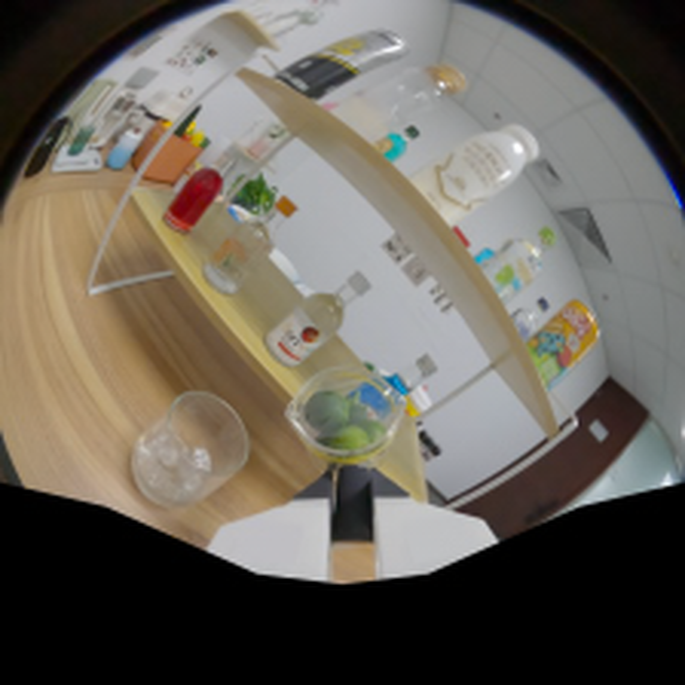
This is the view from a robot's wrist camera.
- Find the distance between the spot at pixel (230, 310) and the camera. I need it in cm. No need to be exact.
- 21 centimeters
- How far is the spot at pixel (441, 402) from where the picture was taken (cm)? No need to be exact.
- 40 centimeters
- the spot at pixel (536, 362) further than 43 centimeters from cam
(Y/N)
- N
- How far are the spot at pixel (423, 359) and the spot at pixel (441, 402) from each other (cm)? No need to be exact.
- 23 centimeters
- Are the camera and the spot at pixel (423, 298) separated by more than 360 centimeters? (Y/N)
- N
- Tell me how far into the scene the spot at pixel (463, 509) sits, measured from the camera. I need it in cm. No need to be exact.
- 227 centimeters
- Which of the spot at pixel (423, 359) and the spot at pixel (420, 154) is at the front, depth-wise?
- The spot at pixel (423, 359)
